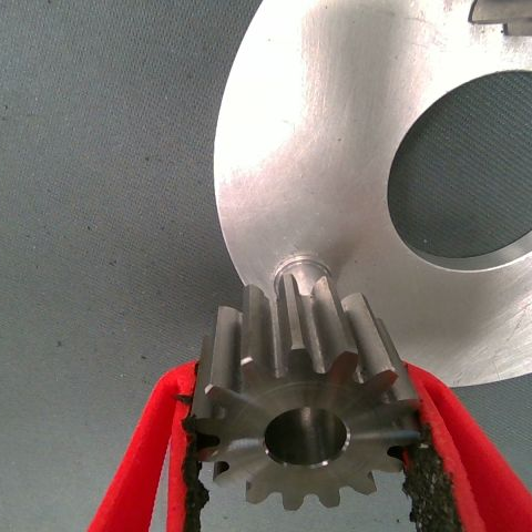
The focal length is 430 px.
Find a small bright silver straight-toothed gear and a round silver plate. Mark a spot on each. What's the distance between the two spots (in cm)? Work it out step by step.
Small bright silver straight-toothed gear: pixel (306, 399), depth ~ 7.4 cm
Round silver plate: pixel (333, 78), depth ~ 9.7 cm
Gap across the image ~ 6.6 cm
Depth gap = 9.7 - 7.4 = 2.3 cm
Straight-line distance = sqrt(gap across the image**2 + depth gap**2) = sqrt(6.6**2 + 2.3**2) = 7.0 cm
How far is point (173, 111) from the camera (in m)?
0.107
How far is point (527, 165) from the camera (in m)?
0.113
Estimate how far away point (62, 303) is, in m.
0.134
